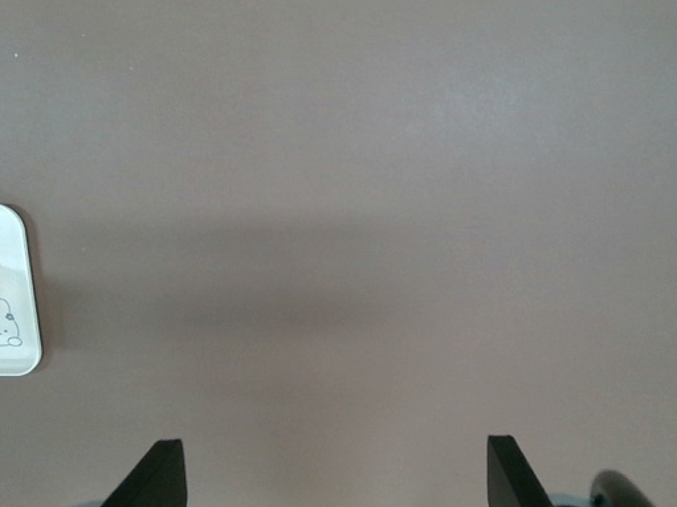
A string stretched from the spot at pixel (481, 29) to the spot at pixel (206, 103) would measure 31.8 cm.
Of the spot at pixel (481, 29) and the spot at pixel (123, 221), the one sitting further away is the spot at pixel (123, 221).
The spot at pixel (27, 240) is at a depth of 64.6 cm.
The range from the camera to the spot at pixel (518, 477) is 12.0 cm.
The range from the camera to the spot at pixel (333, 236) is 60.7 cm.
The distance from the camera to the spot at pixel (477, 404) comes out to 62.7 cm.
